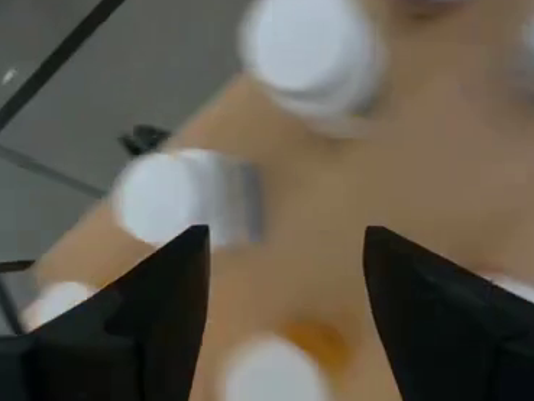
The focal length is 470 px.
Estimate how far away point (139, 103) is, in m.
1.489
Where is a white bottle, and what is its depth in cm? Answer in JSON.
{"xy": [311, 52], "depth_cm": 16.7}
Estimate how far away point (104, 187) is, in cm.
150.6
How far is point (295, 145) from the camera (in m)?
0.261
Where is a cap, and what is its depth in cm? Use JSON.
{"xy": [275, 384], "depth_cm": 18.5}
